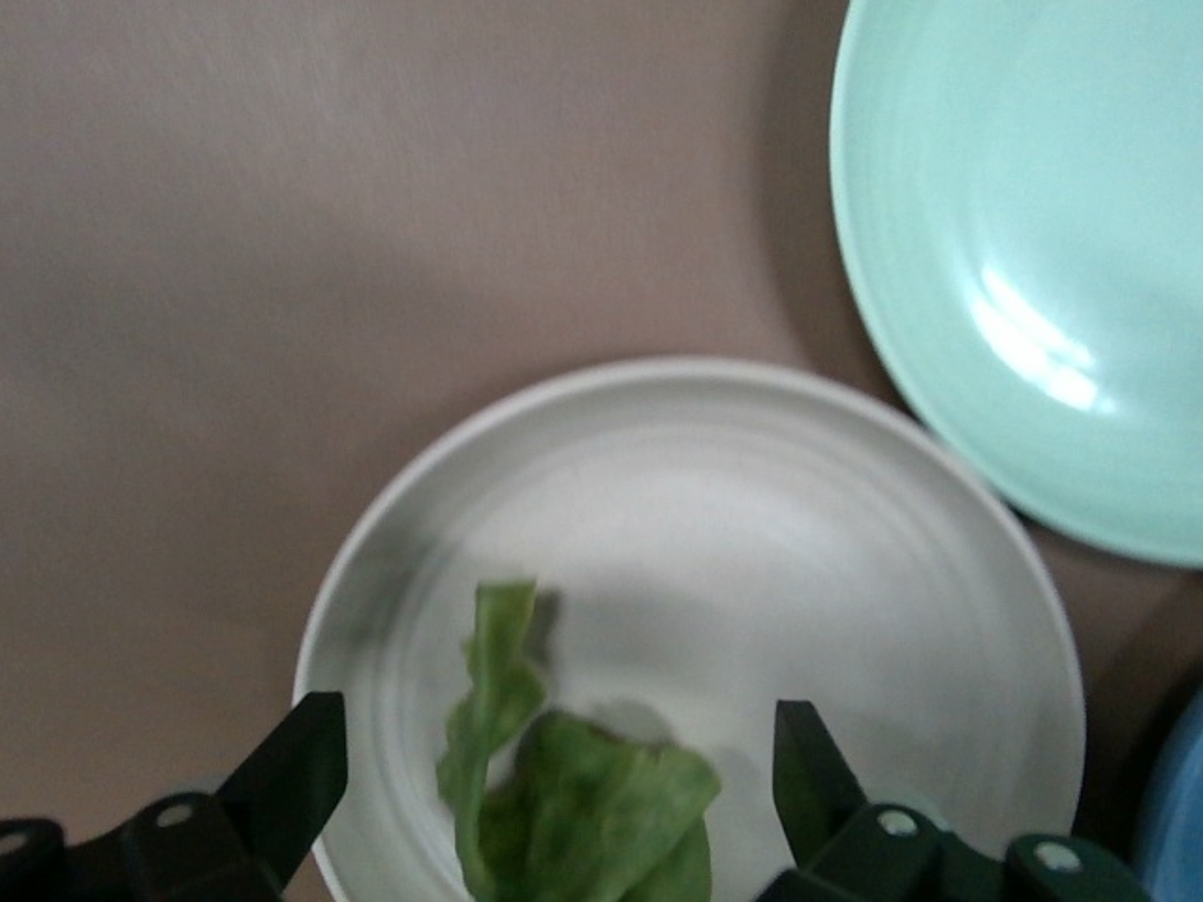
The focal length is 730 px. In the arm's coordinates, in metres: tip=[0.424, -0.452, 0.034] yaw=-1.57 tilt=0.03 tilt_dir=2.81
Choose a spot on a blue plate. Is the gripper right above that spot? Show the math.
Blue plate: pixel (1171, 818)
Going straight down, the gripper lands at: (570, 673)
Error right in the picture ≈ 0.157 m
Error up in the picture ≈ -0.036 m
Picture right, in the arm's axes = (cos(yaw), sin(yaw)) = (cos(-1.57), sin(-1.57)) = (0.001, -1.000)
Picture up, in the arm's axes = (-sin(yaw), cos(yaw)) = (1.000, 0.001)
Move = error right × picture right + error up × picture up = 0.157 × (0.001, -1.000) + (-0.036) × (1.000, 0.001) = (-0.036, -0.157) m
Goal = tip + move = (0.424, -0.452) + (-0.036, -0.157) = (0.388, -0.609) m
Length of the move = √((-0.036)² + (-0.157)²) = 0.161 m
Lined up (within 0.02 m)? 0.161 ≥ 0.02, so no
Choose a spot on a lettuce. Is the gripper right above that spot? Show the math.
Lettuce: pixel (594, 816)
Going straight down, the gripper lands at: (570, 673)
Error right in the picture ≈ 0.007 m
Error up in the picture ≈ -0.029 m
Picture right, in the arm's axes = (cos(yaw), sin(yaw)) = (cos(-1.57), sin(-1.57)) = (0.001, -1.000)
Picture up, in the arm's axes = (-sin(yaw), cos(yaw)) = (1.000, 0.001)
Move = error right × picture right + error up × picture up = 0.007 × (0.001, -1.000) + (-0.029) × (1.000, 0.001) = (-0.029, -0.007) m
Goal = tip + move = (0.424, -0.452) + (-0.029, -0.007) = (0.395, -0.459) m
Length of the move = √((-0.029)² + (-0.007)²) = 0.030 m
Lined up (within 0.02 m)? 0.030 ≥ 0.02, so no
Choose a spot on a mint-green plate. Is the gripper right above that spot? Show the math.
Mint-green plate: pixel (1017, 139)
Going straight down, the gripper lands at: (570, 673)
Error right in the picture ≈ 0.112 m
Error up in the picture ≈ 0.135 m
Picture right, in the arm's axes = (cos(yaw), sin(yaw)) = (cos(-1.57), sin(-1.57)) = (0.001, -1.000)
Picture up, in the arm's axes = (-sin(yaw), cos(yaw)) = (1.000, 0.001)
Move = error right × picture right + error up × picture up = 0.112 × (0.001, -1.000) + 0.135 × (1.000, 0.001) = (0.135, -0.112) m
Goal = tip + move = (0.424, -0.452) + (0.135, -0.112) = (0.559, -0.564) m
Length of the move = √(0.135² + (-0.112)²) = 0.175 m
Lined up (within 0.02 m)? 0.175 ≥ 0.02, so no
